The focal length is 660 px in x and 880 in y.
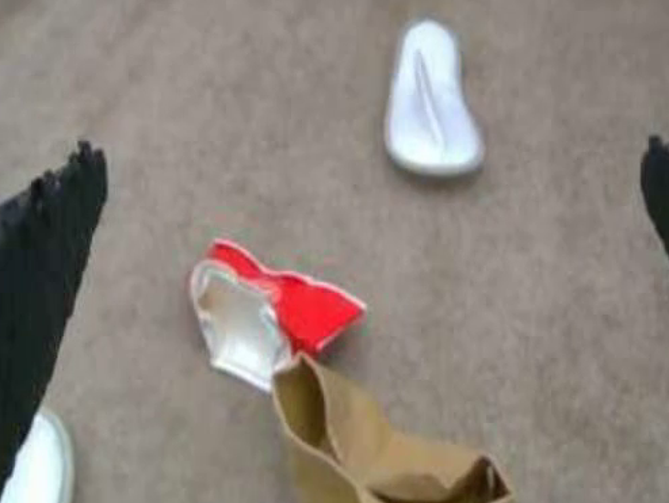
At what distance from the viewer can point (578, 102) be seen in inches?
32.98

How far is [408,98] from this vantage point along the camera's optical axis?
2.599 ft

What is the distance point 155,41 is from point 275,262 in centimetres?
41.9

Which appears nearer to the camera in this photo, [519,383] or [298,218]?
[519,383]

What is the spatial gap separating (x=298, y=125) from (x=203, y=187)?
0.463 feet

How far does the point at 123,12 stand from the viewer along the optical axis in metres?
0.993

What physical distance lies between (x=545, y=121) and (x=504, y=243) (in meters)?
0.198

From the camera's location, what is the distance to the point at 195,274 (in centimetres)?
56.0

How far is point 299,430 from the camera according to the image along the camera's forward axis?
1.585 ft

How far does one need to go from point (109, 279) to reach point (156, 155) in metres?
0.163

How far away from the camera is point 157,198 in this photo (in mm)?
719

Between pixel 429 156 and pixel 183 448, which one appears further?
pixel 429 156

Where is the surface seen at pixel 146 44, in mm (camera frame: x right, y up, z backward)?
(-270, 224, -932)

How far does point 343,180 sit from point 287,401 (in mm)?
298

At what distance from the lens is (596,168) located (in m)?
0.752

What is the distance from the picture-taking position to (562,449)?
1.739 feet

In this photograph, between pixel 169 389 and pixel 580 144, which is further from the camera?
pixel 580 144

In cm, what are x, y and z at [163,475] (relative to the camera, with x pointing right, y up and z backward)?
(-13.0, -12.6, -51.4)

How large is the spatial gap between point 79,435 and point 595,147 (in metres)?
0.601

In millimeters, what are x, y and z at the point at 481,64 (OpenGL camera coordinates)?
(202, 194, -902)

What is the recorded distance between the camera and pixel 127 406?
553 millimetres
